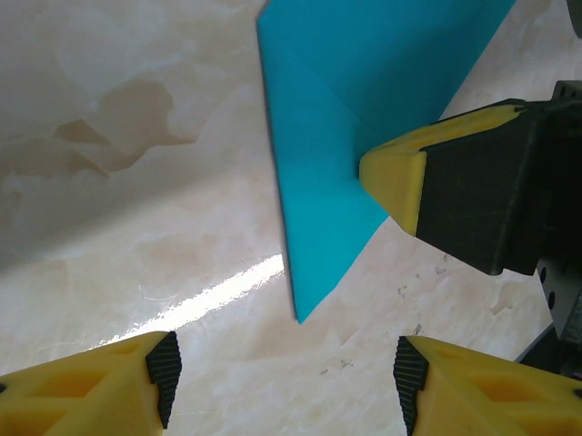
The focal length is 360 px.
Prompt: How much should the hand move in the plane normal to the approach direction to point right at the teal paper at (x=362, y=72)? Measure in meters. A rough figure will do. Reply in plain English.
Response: You'd move 0.03 m right and 0.06 m up.

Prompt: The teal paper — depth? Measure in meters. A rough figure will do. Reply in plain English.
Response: Its depth is about 0.17 m.

